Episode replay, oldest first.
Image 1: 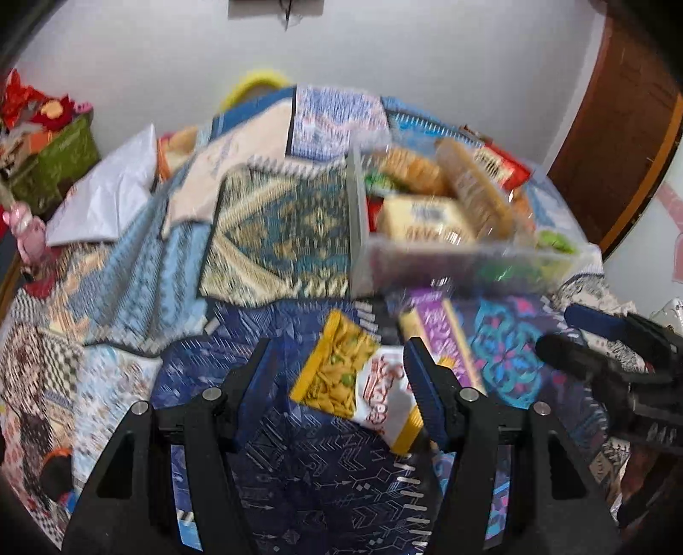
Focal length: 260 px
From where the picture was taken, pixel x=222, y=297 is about 204 mm away.
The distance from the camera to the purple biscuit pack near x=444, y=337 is 168 mm.
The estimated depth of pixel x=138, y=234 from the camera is 267 mm.
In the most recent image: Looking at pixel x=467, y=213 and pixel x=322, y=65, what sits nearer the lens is pixel x=467, y=213.
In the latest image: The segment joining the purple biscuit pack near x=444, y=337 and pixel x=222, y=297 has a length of 176 mm.
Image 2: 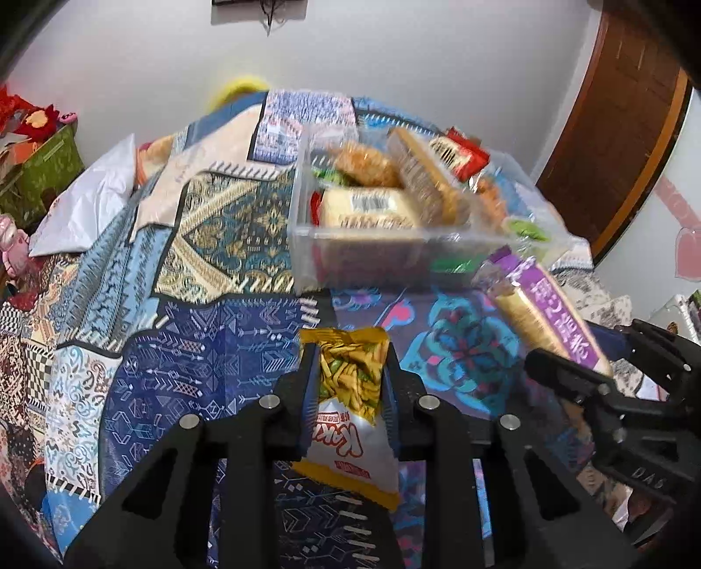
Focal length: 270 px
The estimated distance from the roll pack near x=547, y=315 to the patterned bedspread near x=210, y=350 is 223 mm.
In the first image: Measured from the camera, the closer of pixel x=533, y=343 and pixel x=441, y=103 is pixel x=533, y=343.
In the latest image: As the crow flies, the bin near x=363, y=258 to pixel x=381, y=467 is 134 mm.
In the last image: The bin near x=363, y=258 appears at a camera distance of 189 mm.
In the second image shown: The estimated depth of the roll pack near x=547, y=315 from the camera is 115 mm.
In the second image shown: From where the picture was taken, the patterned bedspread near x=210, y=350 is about 179 mm away.
